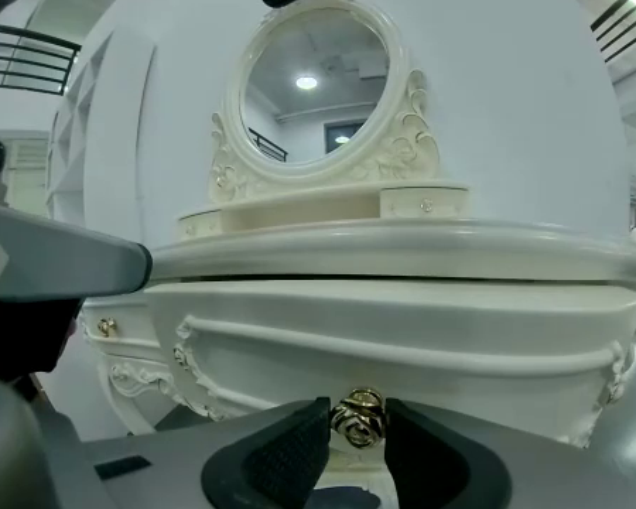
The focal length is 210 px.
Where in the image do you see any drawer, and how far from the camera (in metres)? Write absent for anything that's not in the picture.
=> (396, 334), 0.088 m
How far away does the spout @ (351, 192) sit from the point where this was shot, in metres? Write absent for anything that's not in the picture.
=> absent
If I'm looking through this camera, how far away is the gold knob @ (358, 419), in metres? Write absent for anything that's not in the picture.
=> 0.081
